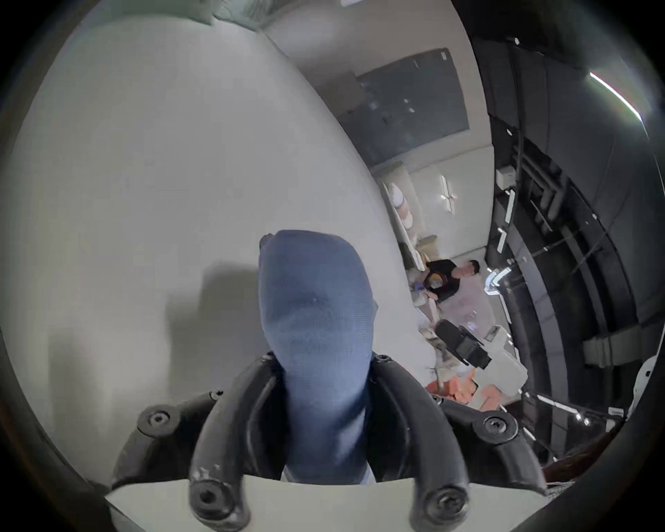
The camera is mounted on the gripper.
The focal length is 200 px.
<question>please estimate depth for the surface at [357, 213]
A rough figure will do.</question>
<answer>About 0.6m.</answer>
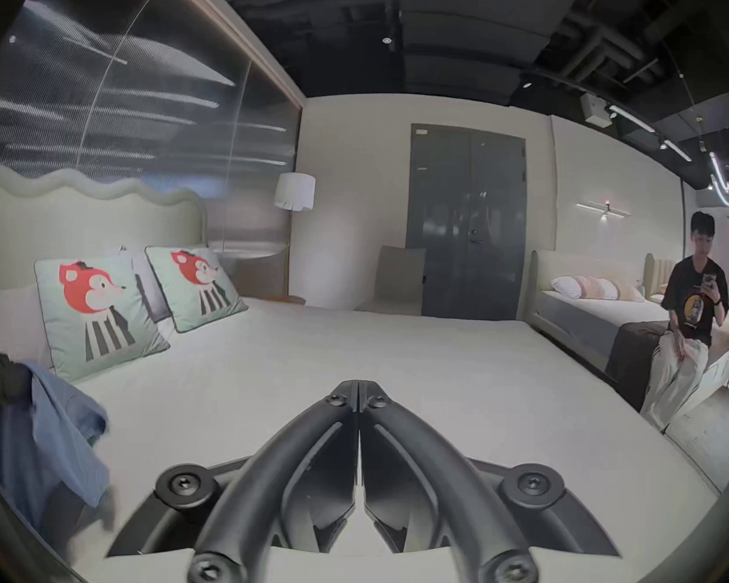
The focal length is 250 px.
<question>please estimate depth for the surface at [489, 416]
A rough figure will do.</question>
<answer>About 0.5m.</answer>
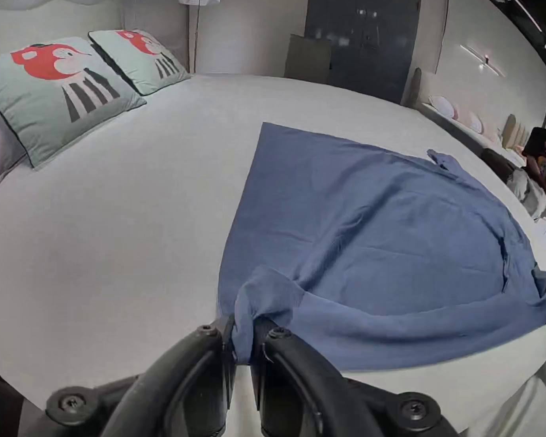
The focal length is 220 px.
<question>please estimate depth for the surface at [291, 210]
A rough figure will do.</question>
<answer>About 0.3m.</answer>
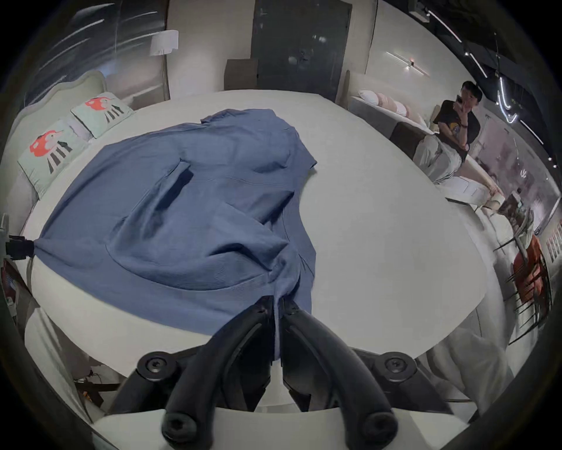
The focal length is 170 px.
<question>please estimate depth for the surface at [321, 101]
A rough figure will do.</question>
<answer>About 0.8m.</answer>
